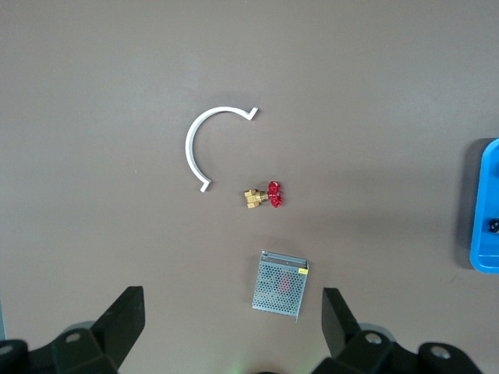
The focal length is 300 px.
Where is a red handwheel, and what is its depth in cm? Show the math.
Pixel: (274, 187)
Edges: (273, 181), (277, 207)
Apparent size = √((277 − 273)² + (207 − 181)²) = 26 px
Actual size ≈ 5.2 cm
Distance from the camera = focal length × actual size ÷ apparent size = 300 × 5.2 ÷ 26 = 60.0 cm
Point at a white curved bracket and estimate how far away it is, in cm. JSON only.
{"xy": [189, 140], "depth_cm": 60.5}
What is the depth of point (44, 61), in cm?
62.2
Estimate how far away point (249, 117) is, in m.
0.583
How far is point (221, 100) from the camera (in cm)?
60.4
